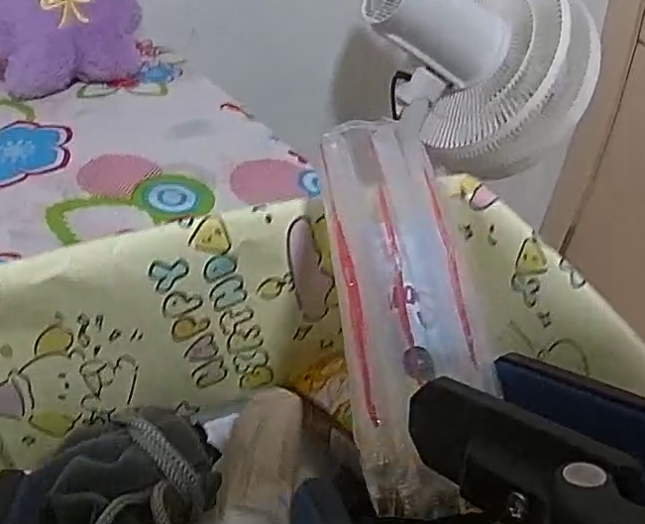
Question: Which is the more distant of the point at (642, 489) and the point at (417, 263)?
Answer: point at (417, 263)

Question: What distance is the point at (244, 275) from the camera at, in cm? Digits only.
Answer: 18.4

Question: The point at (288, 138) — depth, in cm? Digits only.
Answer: 83.2

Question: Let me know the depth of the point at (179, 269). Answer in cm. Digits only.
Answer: 16.9

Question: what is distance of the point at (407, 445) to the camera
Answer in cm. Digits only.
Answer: 12.9

